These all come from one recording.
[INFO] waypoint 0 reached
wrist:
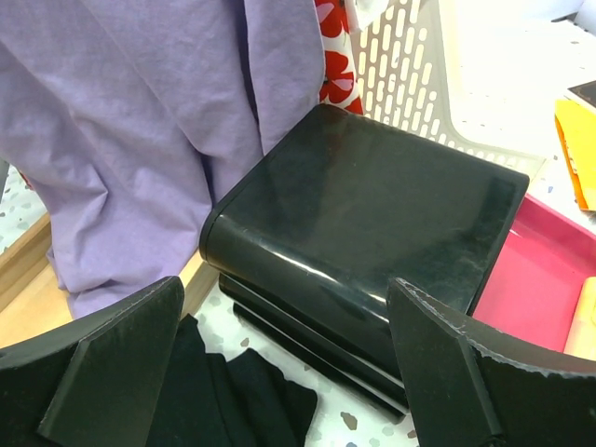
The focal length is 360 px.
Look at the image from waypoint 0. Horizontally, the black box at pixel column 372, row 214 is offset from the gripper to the right.
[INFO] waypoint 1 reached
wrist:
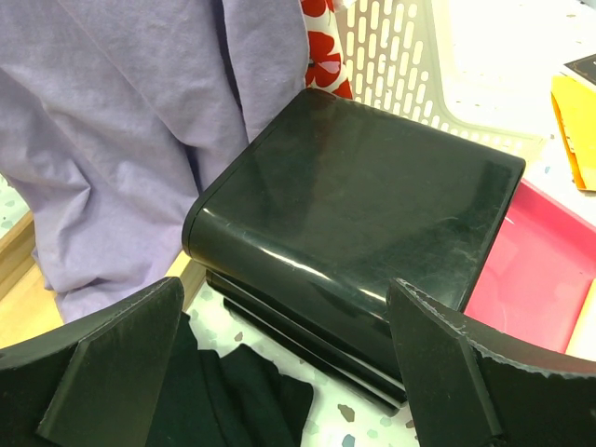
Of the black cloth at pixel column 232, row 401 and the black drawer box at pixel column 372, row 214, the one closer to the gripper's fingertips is the black drawer box.
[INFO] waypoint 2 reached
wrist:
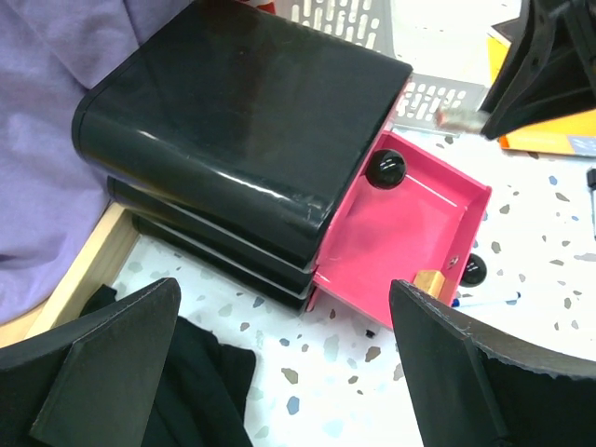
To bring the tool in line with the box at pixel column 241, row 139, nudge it left.
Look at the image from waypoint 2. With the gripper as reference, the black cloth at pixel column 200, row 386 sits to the left.
